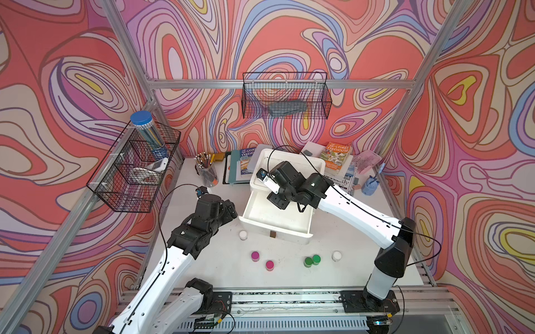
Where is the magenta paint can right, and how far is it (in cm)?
(269, 265), 80.9 cm
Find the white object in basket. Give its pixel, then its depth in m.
(157, 166), 0.738 m
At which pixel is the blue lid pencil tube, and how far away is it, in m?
(142, 120), 0.702 m
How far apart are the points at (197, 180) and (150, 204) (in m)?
0.46
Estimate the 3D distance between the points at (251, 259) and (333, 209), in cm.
48.0
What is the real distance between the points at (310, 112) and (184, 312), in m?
0.96
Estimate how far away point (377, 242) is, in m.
0.47
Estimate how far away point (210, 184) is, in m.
1.08
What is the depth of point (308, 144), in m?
1.18
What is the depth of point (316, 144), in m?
1.16
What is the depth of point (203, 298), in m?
0.64
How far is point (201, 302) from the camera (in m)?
0.64
